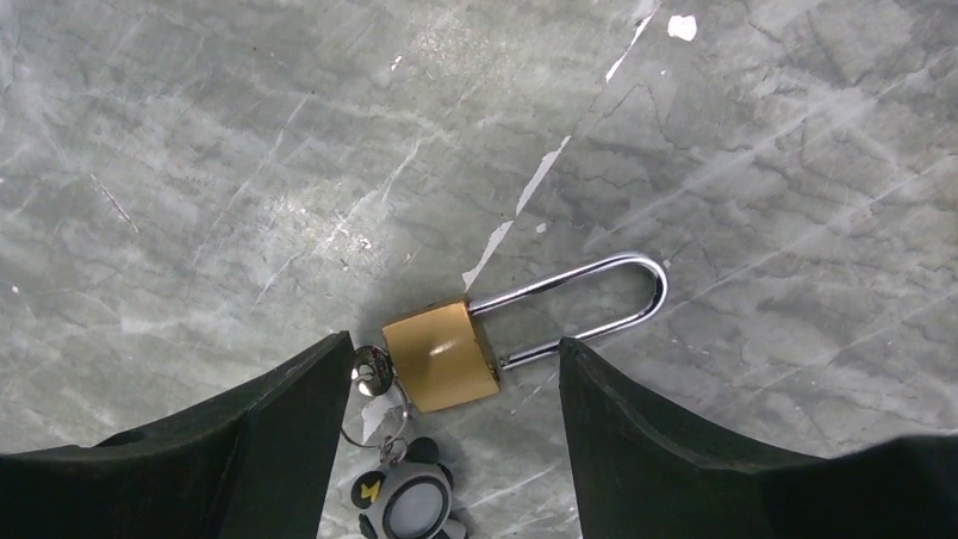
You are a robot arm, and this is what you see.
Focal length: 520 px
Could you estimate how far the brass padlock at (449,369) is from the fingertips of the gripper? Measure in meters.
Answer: Close to 0.007 meters.
